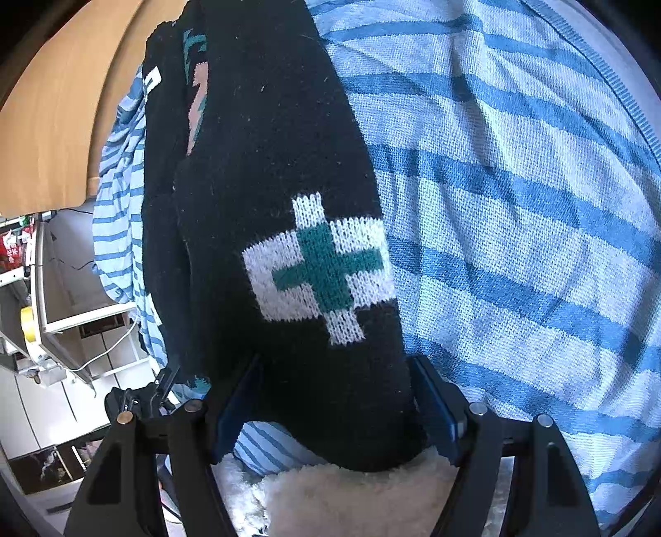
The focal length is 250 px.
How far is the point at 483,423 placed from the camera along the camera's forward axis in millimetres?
62

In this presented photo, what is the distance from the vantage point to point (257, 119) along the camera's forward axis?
3.97 inches

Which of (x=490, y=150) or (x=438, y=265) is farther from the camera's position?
(x=438, y=265)

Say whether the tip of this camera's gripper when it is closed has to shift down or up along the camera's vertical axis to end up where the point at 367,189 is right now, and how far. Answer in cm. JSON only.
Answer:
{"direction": "up", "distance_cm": 7.2}

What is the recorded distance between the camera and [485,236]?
0.254 feet

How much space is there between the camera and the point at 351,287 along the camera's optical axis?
10.1cm

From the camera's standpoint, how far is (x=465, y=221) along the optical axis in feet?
0.265

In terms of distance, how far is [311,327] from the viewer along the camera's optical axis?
111 millimetres

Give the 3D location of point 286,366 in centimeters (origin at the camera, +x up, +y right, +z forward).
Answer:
(-4.2, -2.3, 12.1)

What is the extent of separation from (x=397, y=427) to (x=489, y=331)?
63 mm

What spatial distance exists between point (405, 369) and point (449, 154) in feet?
0.290

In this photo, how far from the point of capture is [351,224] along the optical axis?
0.311 feet

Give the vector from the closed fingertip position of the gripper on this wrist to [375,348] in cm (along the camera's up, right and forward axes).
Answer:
(0.8, 1.7, -2.5)

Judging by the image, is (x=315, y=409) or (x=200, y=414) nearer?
(x=200, y=414)

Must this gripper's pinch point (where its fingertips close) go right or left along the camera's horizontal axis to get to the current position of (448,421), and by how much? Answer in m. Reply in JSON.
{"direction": "right", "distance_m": 0.037}

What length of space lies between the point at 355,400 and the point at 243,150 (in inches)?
5.13

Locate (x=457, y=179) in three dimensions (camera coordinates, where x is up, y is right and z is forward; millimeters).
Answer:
(37, 45, 78)

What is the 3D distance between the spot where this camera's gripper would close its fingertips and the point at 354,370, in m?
0.023

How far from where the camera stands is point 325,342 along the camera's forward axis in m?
0.110

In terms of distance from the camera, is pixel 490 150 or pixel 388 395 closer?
pixel 490 150

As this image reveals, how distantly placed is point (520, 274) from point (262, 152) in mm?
117

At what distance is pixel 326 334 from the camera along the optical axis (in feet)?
0.358

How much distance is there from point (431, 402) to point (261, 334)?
8.6 cm

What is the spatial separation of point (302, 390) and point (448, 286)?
8.5 centimetres

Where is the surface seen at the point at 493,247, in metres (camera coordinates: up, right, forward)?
(0.012, 0.057, 0.077)
